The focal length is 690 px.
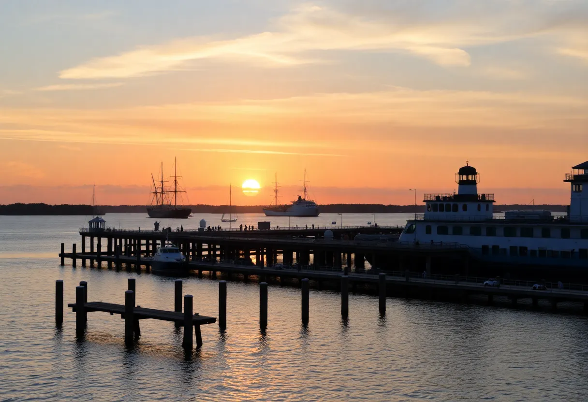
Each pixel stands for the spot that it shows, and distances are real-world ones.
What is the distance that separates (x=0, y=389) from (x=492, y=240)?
51965 millimetres

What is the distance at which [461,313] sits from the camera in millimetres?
58531

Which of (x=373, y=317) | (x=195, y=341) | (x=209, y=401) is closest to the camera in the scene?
(x=209, y=401)

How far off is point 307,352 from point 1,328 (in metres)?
25.1

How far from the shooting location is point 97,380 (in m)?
40.1

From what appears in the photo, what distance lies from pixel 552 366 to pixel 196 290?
4124 cm

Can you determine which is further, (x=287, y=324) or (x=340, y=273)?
(x=340, y=273)

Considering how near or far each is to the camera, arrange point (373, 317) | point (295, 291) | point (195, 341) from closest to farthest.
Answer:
point (195, 341) < point (373, 317) < point (295, 291)

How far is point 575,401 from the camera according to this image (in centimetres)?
3622

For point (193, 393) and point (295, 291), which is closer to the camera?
point (193, 393)

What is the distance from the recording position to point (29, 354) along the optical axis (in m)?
45.5

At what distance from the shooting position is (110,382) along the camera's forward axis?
3962 cm

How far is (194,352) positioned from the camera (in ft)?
148

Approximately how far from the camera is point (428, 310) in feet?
197

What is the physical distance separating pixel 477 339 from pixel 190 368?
20514 millimetres

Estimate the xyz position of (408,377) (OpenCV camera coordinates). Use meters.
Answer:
(6.73, 10.38, 40.59)

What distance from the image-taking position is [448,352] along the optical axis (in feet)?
150

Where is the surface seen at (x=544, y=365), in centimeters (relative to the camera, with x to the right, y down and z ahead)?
(1547, 1015, 4262)

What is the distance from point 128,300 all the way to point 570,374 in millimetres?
28451

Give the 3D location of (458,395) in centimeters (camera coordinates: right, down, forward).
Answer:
(890, 1054, 3725)

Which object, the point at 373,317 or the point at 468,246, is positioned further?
the point at 468,246

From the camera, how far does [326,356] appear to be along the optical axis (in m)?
44.9

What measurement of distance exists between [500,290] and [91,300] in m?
39.0
